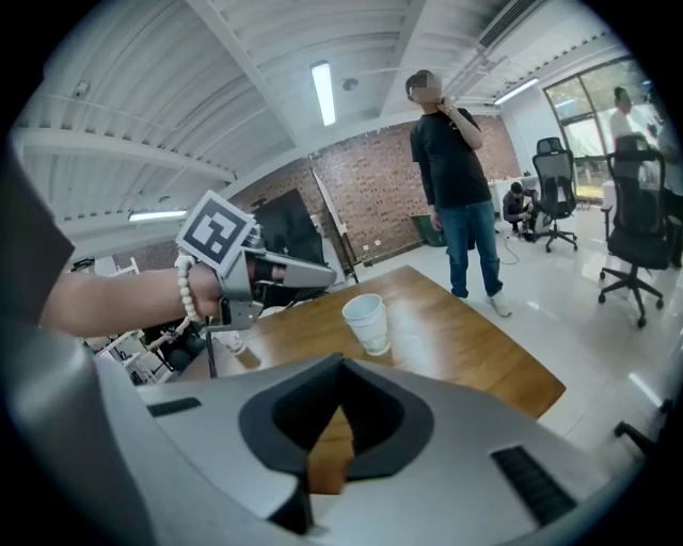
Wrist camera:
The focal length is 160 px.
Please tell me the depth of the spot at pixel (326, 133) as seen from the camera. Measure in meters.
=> 2.464 meters
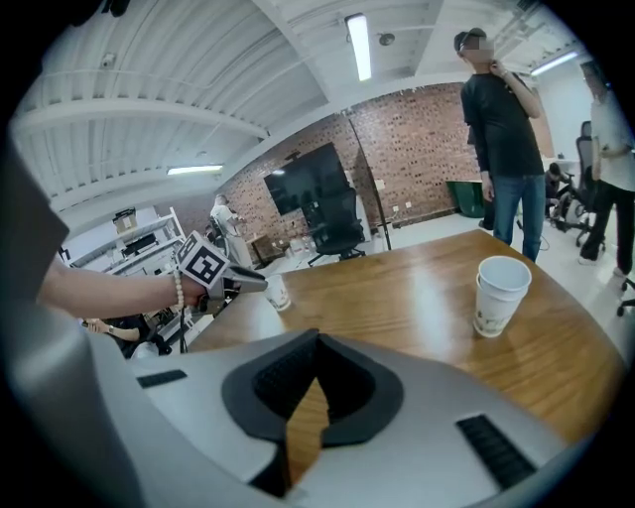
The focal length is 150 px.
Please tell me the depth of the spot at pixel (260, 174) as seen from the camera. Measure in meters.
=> 3.020 meters
